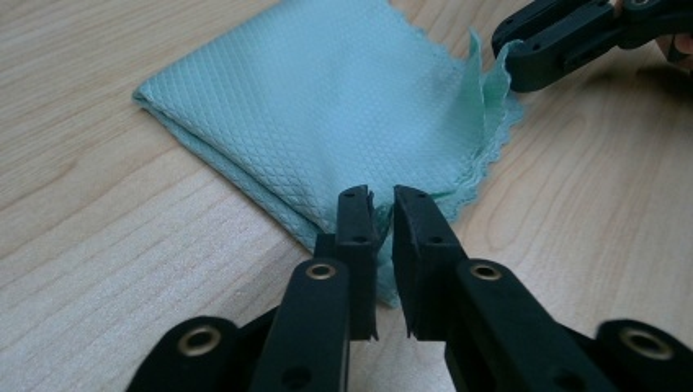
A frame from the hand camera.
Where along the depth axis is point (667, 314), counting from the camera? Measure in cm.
13.2
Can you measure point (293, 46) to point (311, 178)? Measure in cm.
7.6
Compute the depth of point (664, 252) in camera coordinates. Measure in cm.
14.7
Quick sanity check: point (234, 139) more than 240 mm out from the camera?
nope
